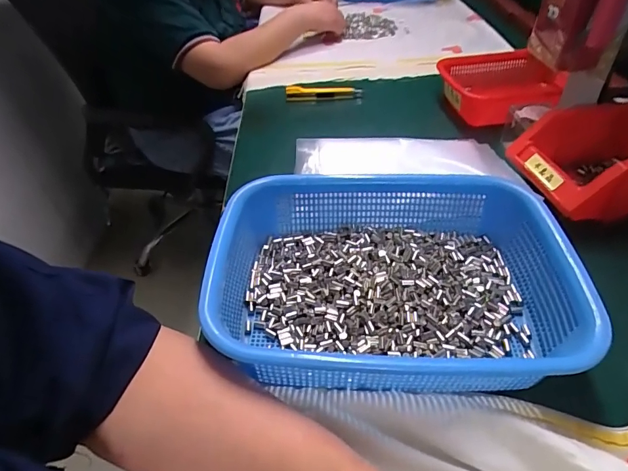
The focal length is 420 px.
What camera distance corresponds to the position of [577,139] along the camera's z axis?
49.1 centimetres

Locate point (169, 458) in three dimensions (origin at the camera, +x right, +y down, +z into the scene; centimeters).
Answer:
(-8.9, 13.8, 26.1)

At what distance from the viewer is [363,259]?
15.72 inches

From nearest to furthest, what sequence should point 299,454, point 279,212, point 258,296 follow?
point 299,454 < point 258,296 < point 279,212

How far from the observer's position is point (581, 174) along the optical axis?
51.0cm

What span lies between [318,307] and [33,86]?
3.403 feet

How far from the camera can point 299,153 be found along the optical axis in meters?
0.588

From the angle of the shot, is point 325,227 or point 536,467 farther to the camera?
point 325,227

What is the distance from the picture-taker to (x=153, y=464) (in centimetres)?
26.4

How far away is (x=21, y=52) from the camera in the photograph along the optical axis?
3.063ft

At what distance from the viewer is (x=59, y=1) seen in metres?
0.841

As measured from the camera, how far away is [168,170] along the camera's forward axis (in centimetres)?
111.2

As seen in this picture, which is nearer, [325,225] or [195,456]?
[195,456]

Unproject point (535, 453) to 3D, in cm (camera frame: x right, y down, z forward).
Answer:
(13.7, 13.5, 26.2)

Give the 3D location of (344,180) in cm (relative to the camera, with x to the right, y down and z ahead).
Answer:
(3.0, -5.5, 41.4)

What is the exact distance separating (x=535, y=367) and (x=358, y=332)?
135mm

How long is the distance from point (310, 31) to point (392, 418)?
31.21 inches

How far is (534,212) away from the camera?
377 mm

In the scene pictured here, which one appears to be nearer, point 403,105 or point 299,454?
point 299,454

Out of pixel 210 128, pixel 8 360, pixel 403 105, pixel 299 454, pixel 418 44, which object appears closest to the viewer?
pixel 8 360

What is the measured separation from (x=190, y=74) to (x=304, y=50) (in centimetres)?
23.7

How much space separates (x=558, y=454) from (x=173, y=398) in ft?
0.779

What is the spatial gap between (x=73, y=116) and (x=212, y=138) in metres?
0.358
